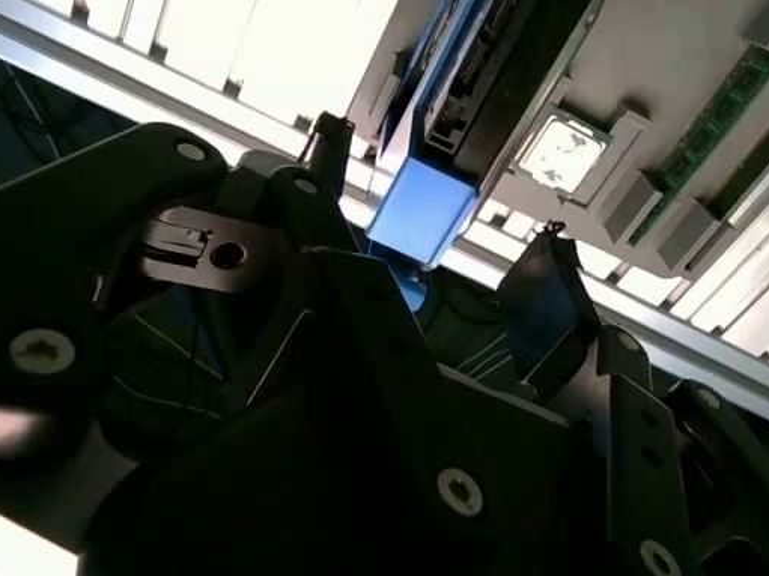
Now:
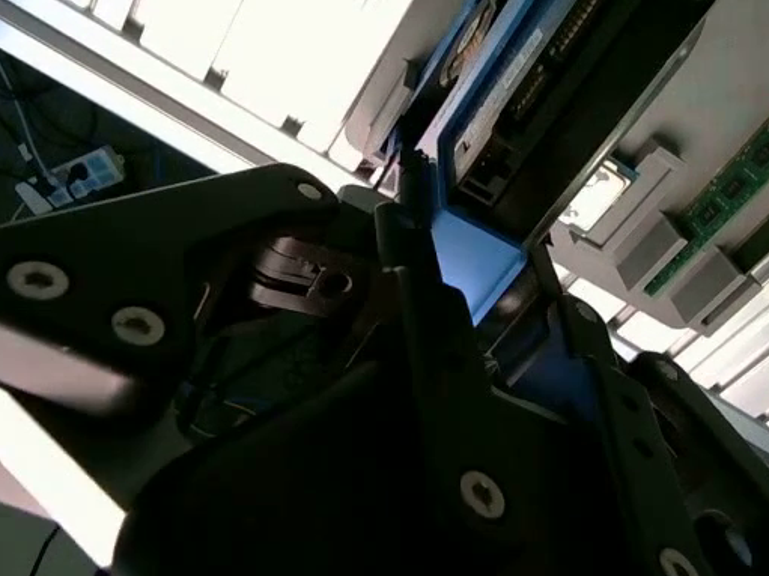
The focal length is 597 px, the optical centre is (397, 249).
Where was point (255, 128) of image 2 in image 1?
[269, 127]
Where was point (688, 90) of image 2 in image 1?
[650, 57]
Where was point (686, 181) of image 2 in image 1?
[657, 139]
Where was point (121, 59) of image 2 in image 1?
[147, 78]
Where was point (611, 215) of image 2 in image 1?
[592, 177]
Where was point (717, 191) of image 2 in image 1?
[686, 146]
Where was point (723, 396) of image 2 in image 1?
[725, 338]
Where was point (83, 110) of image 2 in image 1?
[110, 137]
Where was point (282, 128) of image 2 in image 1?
[294, 126]
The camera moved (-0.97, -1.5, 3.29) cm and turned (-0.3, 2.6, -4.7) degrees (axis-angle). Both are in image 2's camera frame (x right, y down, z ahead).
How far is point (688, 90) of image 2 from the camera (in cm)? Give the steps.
In image 1: (650, 57)
Lens distortion: small
Without the rotation = (650, 57) rotated by (0.3, -2.6, 4.7) degrees = (634, 77)
Parallax in x = 634 − 688 = -54 px
Pixels from centre = 634 − 397 = 237 px
Depth = (focal length × move right − pixels from centre × move ahead) / parallax = (597 × (-0.97) − 237 × 3.29) / (-54) = (-579.09 − 779.73) / (-54) = -1358.82 / (-54) = 25.2 cm
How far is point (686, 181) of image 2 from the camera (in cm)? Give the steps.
In image 1: (657, 139)
Lens distortion: small
Without the rotation = (657, 139) rotated by (0.3, -2.6, 4.7) degrees = (634, 158)
Parallax in x = 634 − 686 = -52 px
Pixels from centre = 634 − 397 = 237 px
Depth = (focal length × move right − pixels from centre × move ahead) / parallax = (597 × (-0.97) − 237 × 3.29) / (-52) = (-579.09 − 779.73) / (-52) = -1358.82 / (-52) = 26.1 cm
